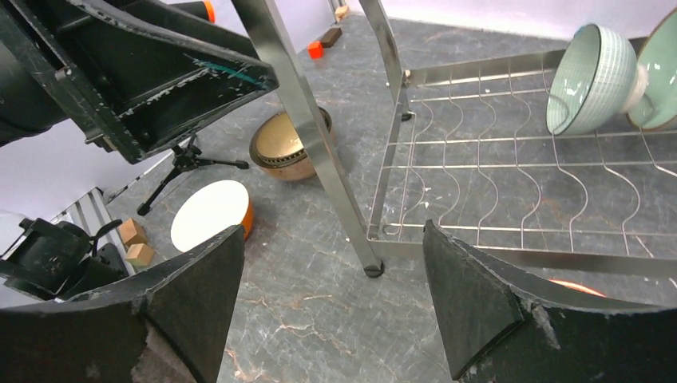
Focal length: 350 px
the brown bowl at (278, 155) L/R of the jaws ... Left
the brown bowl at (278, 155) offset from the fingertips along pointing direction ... 258 millimeters
